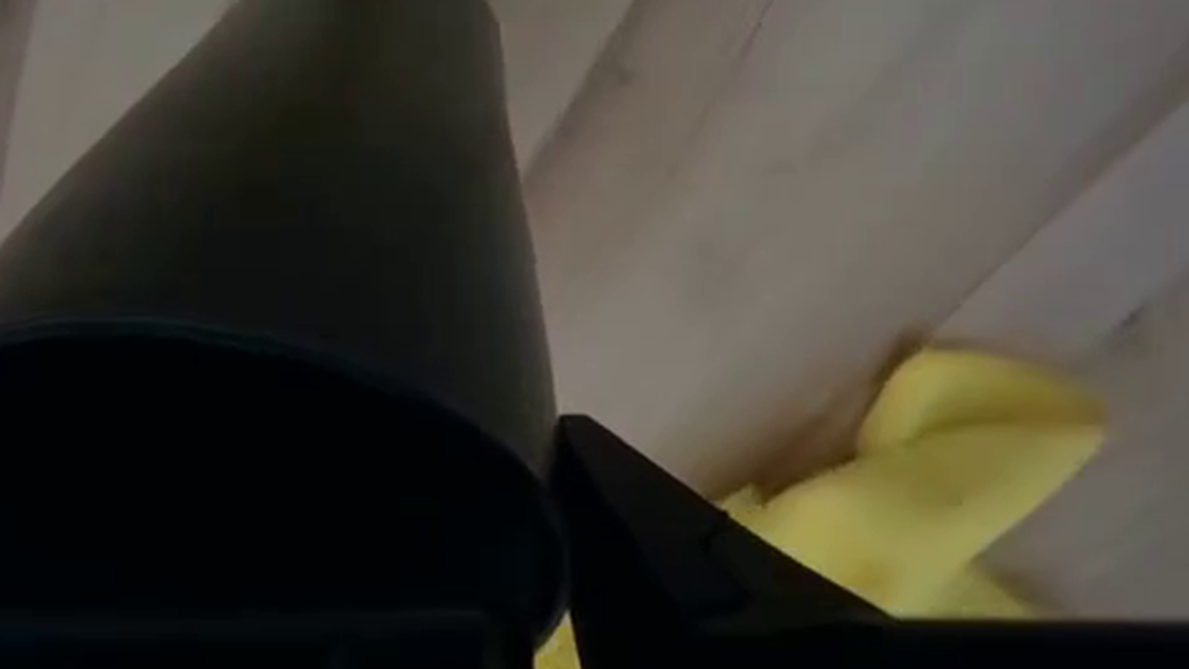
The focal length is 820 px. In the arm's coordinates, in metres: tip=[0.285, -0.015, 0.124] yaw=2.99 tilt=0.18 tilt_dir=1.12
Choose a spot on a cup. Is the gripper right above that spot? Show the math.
Cup: at (267, 240)
Going straight down, the gripper lands at: (549, 153)
Error right in the picture ≈ -0.030 m
Error up in the picture ≈ 0.039 m, ignoring height (the point only appears below the landing spot because of the viewpoint)
Picture right, in the arm's axes = (cos(yaw), sin(yaw)) = (cos(2.99), sin(2.99)) = (-0.989, 0.151)
Picture up, in the arm's axes = (-sin(yaw), cos(yaw)) = (-0.151, -0.989)
Move = error right · picture right + error up · picture up = -0.030 · (-0.989, 0.151) + 0.039 · (-0.151, -0.989) = (0.024, -0.043) m
Target = tip + move = (0.285, -0.015) + (0.024, -0.043) = (0.309, -0.058) m
Distance to move = √(0.024² + (-0.043)²) = 0.049 m
Lined up (within 0.02 m)? 0.049 ≥ 0.02, so no
